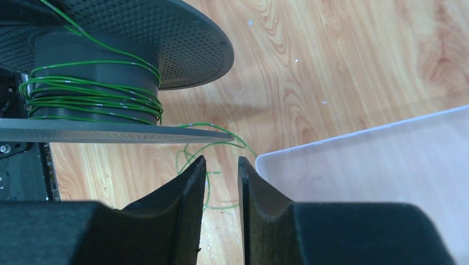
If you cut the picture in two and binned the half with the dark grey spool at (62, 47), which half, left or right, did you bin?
left

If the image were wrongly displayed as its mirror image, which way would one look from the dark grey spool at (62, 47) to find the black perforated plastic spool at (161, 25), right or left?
left

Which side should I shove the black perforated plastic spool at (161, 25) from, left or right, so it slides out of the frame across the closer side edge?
right

